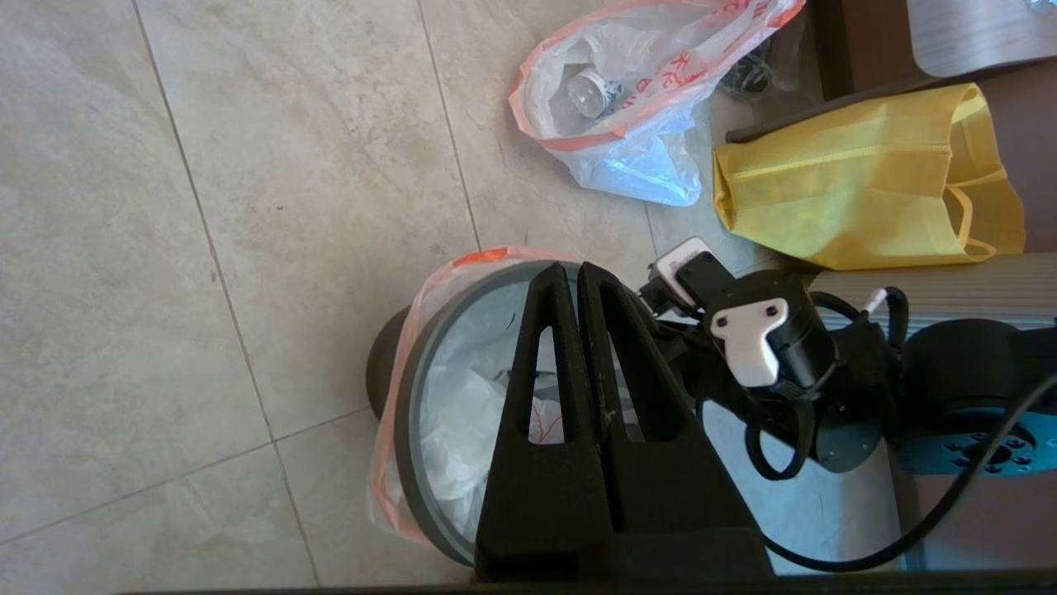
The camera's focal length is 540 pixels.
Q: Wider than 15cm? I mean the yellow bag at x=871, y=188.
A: Yes
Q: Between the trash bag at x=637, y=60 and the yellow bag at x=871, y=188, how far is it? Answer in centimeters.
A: 38.2
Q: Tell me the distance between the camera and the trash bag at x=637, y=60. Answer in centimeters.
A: 69.7
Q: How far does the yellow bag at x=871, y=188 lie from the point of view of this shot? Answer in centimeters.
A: 75.4
